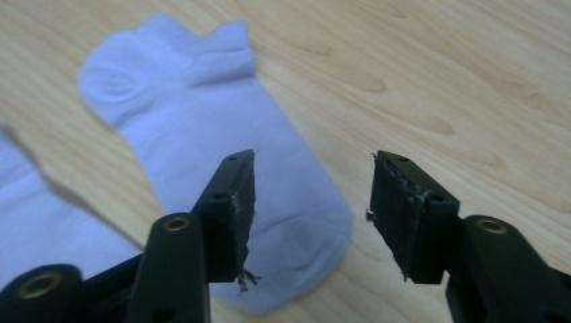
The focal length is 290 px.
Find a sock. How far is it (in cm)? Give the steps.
Pixel: (169, 85)
Edges: (140, 26), (313, 287)
Span in the image = √((313 − 140)² + (287 − 26)²) = 313 px
True span ≈ 18.6 cm
Distance from the camera = focal length × true span ÷ span in the image = 290 × 18.6 ÷ 313 = 17.2 cm
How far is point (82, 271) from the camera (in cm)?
13.5
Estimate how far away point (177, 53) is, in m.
0.180
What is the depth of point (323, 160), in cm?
16.8
